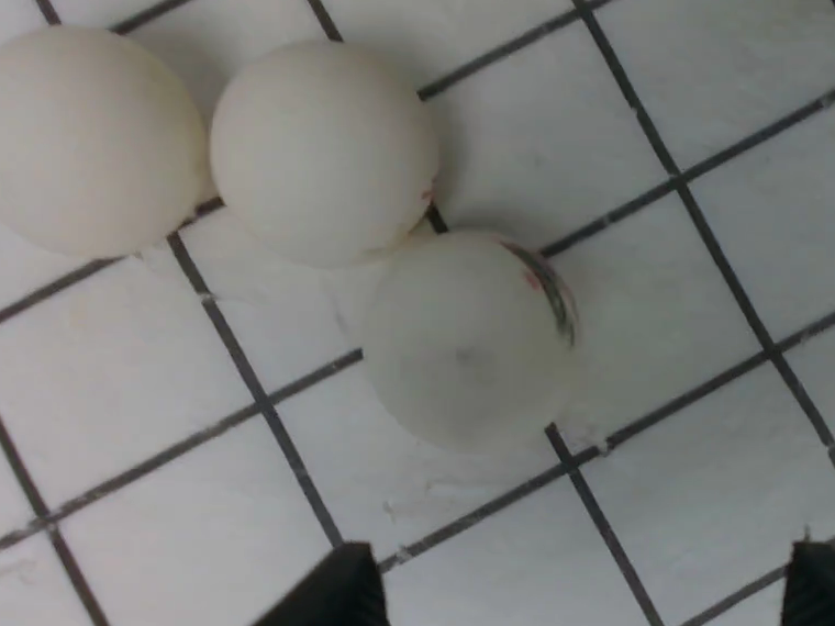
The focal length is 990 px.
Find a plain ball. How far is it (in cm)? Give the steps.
Pixel: (85, 149)
Endpoints: (3, 222), (162, 63)
Apparent span = √((162 - 3)² + (222 - 63)²) = 225 px
Physical span ≈ 4.1 cm
Depth = focal length × physical span / apparent span = 990 × 4.1 / 225 = 18.0 cm
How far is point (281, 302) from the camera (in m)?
0.205
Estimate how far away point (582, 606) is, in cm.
20.4
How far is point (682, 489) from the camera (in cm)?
20.7
